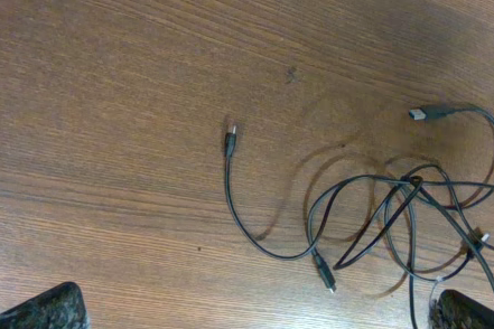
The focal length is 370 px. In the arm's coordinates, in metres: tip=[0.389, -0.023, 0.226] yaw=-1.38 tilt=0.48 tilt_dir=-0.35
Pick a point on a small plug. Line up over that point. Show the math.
Small plug: pixel (431, 111)
Where the gripper would land: (197, 200)
Offset right in the image ≈ 0.239 m
Offset up in the image ≈ 0.090 m
Image right, in the arm's axes = (cos(yaw), sin(yaw)) = (cos(-1.38), sin(-1.38)) = (0.190, -0.982)
Image up, in the arm's axes = (-sin(yaw), cos(yaw)) = (0.982, 0.190)
Move = offset right × image right + offset up × image up = 0.239 × (0.190, -0.982) + 0.090 × (0.982, 0.190) = (0.134, -0.218) m
New position = tip + move = (0.389, -0.023) + (0.134, -0.218) = (0.523, -0.241) m
Length of the move = √(0.134² + (-0.218)²) = 0.256 m
Lined up before moving (within 0.02 m)? 0.256 ≥ 0.02, so no
